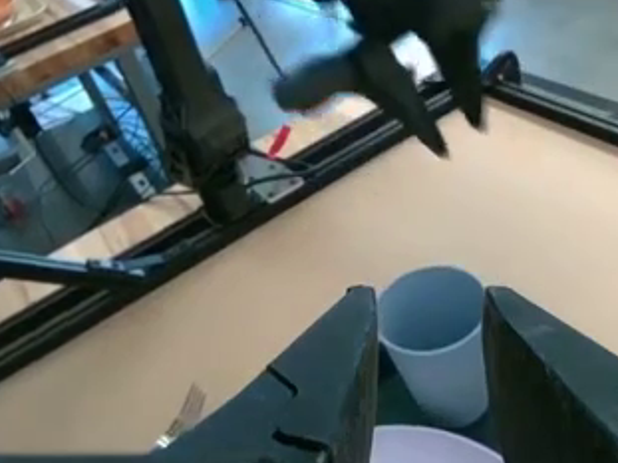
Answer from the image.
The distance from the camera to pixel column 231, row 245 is 76.6 cm.
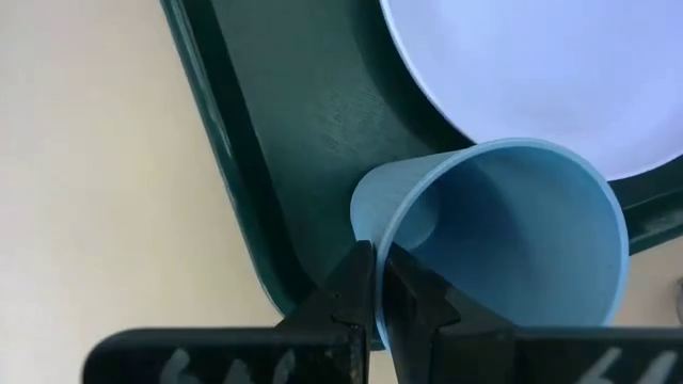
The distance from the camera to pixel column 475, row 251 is 17.2 cm.
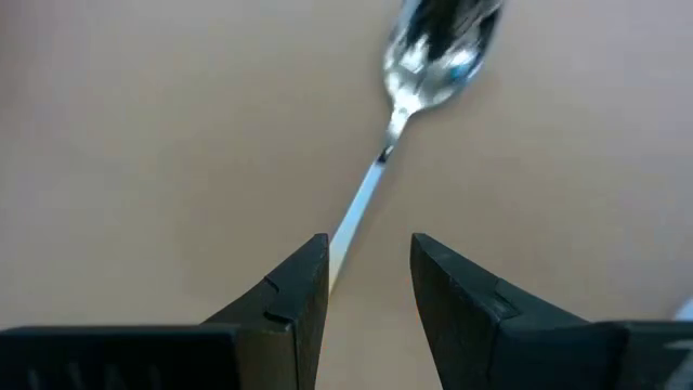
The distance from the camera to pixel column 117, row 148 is 16.2 cm.
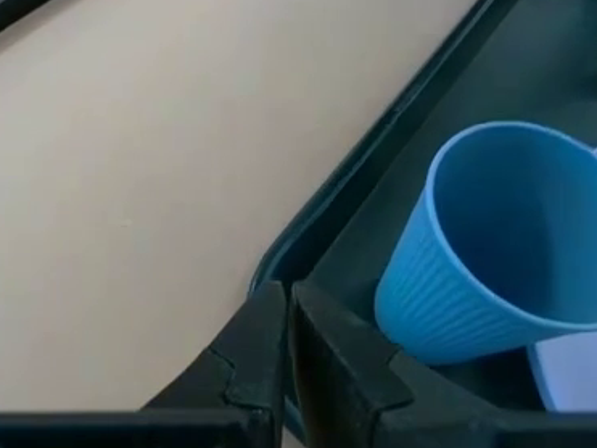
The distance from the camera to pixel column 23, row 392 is 23.5 cm.
